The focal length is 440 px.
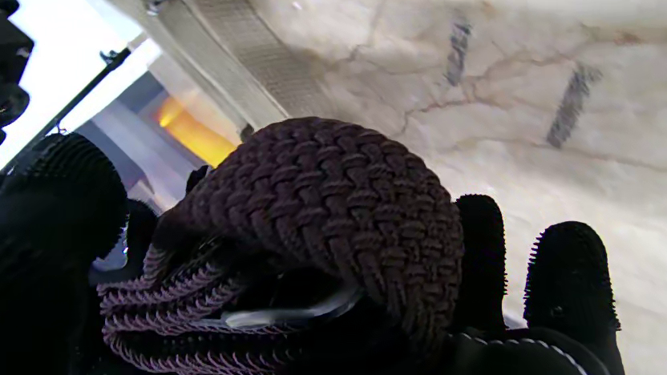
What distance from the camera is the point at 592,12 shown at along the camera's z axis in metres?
0.144

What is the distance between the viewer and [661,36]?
13.4cm

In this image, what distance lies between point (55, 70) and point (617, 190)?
1.022m

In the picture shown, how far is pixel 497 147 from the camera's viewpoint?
0.238m

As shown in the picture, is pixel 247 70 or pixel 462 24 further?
pixel 247 70

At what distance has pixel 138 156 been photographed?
0.860 metres

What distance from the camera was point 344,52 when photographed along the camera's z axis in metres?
0.275

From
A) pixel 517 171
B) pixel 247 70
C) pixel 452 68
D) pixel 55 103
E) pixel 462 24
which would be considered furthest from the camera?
pixel 55 103

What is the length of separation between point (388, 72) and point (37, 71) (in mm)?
900

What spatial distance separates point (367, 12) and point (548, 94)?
97mm

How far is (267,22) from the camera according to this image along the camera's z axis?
0.316m

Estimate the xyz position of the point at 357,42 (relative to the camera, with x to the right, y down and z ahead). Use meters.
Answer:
(0.014, -0.082, 0.256)

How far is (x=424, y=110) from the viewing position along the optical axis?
26.1cm

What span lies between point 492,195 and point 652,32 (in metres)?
0.154

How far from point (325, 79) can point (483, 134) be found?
130mm

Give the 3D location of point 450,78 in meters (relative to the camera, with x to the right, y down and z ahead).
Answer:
(0.058, -0.053, 0.221)

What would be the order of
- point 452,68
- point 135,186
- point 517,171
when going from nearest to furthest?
point 452,68, point 517,171, point 135,186

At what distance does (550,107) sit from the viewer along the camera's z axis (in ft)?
0.620

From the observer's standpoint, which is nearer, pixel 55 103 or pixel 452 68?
pixel 452 68

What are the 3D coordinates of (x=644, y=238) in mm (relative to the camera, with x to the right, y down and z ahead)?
(149, 25, 209)

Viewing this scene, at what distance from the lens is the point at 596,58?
156 mm

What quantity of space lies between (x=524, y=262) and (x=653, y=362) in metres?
0.110

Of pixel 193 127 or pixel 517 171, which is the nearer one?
pixel 517 171
